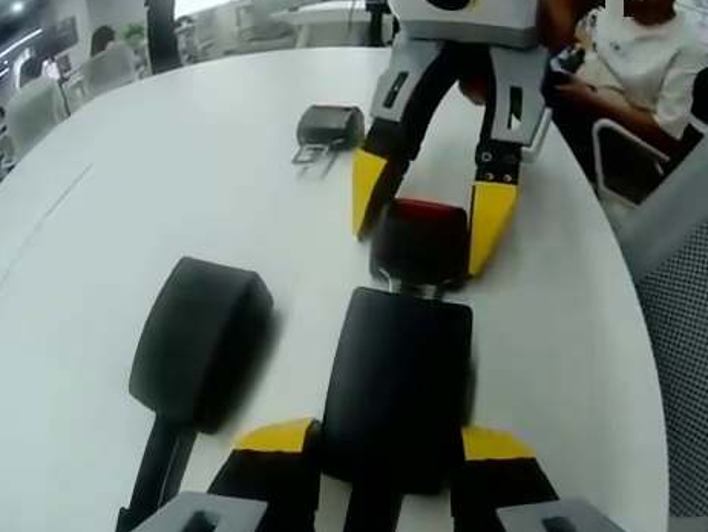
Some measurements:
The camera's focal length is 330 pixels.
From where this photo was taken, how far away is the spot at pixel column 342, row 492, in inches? About 4.0 in.
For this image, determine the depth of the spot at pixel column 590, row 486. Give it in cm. About 8.9 cm.
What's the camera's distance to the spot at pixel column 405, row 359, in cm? About 11.3 cm.
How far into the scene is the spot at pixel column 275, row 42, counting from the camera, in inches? About 108.1 in.
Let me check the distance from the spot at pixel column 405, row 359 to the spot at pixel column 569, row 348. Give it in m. About 0.095 m.
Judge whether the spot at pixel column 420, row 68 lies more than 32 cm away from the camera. No.
